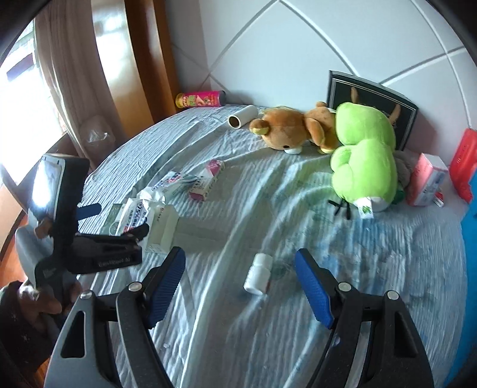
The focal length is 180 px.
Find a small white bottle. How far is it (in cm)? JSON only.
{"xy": [257, 274], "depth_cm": 21.4}
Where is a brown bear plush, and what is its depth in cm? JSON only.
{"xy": [286, 129], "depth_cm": 33.3}
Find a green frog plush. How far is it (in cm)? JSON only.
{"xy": [366, 158], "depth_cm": 24.1}
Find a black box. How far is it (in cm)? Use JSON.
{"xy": [372, 98], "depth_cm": 32.9}
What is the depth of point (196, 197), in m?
0.332
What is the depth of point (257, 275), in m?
0.213
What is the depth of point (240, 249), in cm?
26.0
